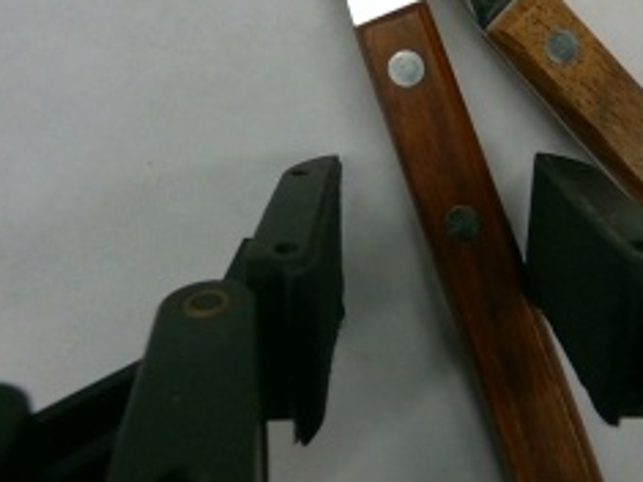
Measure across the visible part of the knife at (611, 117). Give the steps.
Physical size ≈ 1.3 cm
Edges: (583, 144), (641, 90)
Apparent size = √((641 − 583)² + (144 − 90)²) = 79 px
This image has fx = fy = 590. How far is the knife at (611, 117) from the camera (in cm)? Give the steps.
Depth = focal length × physical size ÷ apparent size = 590 × 1.3 ÷ 79 = 9.7 cm
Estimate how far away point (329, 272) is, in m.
0.08
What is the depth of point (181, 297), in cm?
6.5
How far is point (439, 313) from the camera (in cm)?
11.1
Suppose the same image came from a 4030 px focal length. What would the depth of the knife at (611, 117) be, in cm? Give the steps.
Depth = focal length × physical size ÷ apparent size = 4030 × 1.3 ÷ 79 = 66.3 cm
